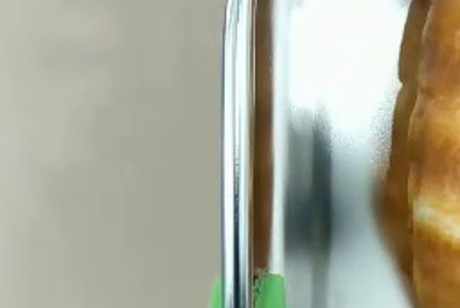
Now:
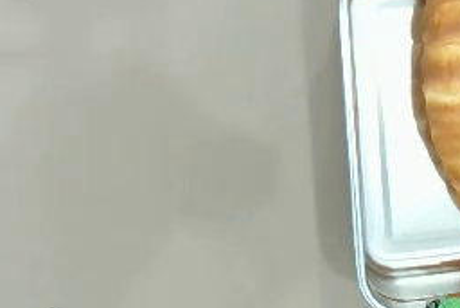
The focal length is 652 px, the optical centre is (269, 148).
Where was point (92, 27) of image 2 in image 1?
out of view
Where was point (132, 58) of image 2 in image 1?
out of view
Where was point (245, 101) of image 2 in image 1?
out of view
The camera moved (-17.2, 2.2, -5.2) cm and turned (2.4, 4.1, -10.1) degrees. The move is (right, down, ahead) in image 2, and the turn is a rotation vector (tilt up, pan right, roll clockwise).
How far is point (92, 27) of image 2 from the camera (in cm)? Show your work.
Same point in image 1: out of view, so can't triangulate
Depth by eye ≈ 34.5 cm
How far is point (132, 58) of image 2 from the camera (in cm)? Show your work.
Same point in image 1: out of view, so can't triangulate
Depth by eye ≈ 34.8 cm
